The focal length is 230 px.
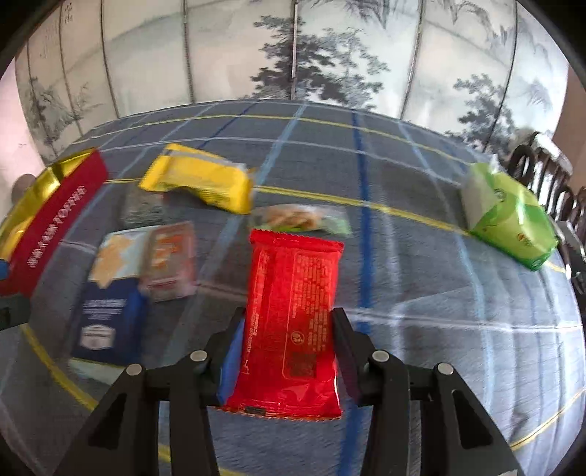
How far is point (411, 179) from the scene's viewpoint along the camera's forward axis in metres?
0.23

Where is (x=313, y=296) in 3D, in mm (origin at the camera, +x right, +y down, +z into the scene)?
(13, 22, 114)

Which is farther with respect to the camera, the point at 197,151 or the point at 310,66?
the point at 310,66

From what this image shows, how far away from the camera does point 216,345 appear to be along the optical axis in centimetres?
8.1

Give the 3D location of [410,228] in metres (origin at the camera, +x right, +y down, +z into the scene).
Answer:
(0.108, -0.022, 0.179)

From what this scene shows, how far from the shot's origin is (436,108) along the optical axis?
0.69m

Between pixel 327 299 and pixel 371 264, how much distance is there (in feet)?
0.19

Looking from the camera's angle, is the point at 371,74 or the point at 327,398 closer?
the point at 327,398

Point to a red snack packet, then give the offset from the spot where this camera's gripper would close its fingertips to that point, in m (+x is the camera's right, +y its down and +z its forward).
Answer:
(293,293), offset (0.001, -0.016, -0.015)

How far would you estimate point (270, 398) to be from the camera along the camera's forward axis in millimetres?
86

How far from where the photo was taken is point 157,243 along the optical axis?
0.433ft

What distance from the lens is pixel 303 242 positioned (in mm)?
128

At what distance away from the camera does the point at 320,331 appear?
0.10 m

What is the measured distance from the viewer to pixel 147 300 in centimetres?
12.4

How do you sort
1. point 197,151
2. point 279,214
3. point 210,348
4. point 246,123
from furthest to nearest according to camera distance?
point 246,123
point 197,151
point 279,214
point 210,348

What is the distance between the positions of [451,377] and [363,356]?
0.04m

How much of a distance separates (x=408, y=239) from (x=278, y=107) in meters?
0.37

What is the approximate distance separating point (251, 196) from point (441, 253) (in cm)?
17.7
